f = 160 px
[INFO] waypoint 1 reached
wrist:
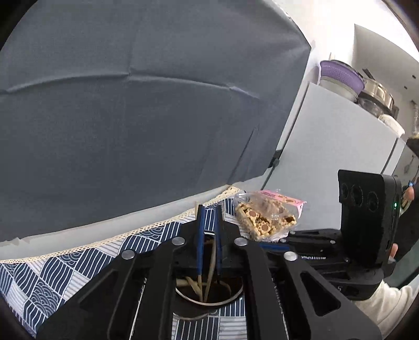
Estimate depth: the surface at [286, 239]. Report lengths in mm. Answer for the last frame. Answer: 149 millimeters
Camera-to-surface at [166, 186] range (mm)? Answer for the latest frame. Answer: 377 millimeters
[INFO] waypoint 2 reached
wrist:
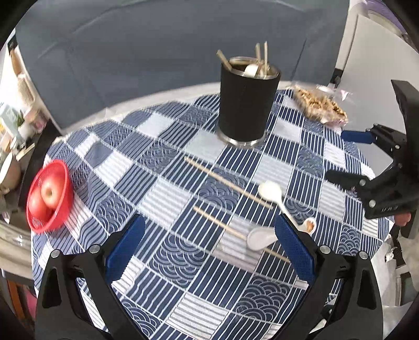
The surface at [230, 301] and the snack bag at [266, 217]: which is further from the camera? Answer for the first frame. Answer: the snack bag at [266, 217]
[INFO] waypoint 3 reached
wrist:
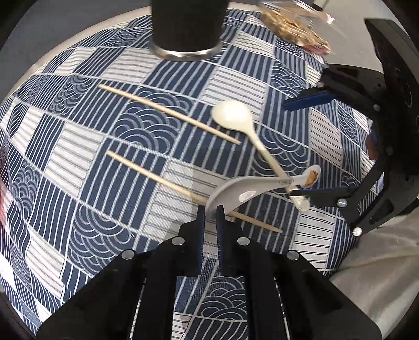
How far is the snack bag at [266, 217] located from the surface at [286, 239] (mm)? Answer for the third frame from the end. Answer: 291 millimeters
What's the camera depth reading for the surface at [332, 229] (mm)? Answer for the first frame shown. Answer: 152 millimeters
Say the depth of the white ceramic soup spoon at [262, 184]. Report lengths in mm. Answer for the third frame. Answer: 140 millimeters
